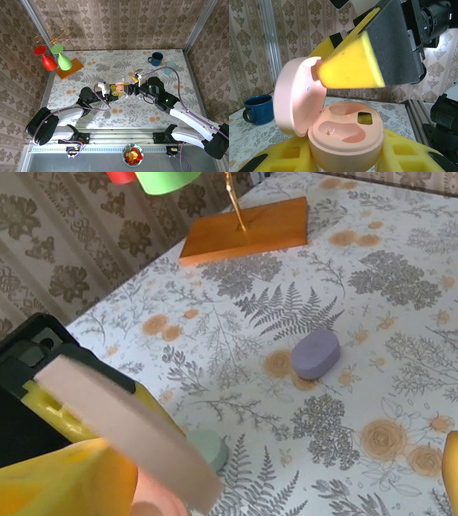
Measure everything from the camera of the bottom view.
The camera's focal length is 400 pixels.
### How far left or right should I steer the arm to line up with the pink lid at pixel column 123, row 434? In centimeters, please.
3.5 centimeters left.

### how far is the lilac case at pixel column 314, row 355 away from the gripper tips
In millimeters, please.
About 338 millimeters.

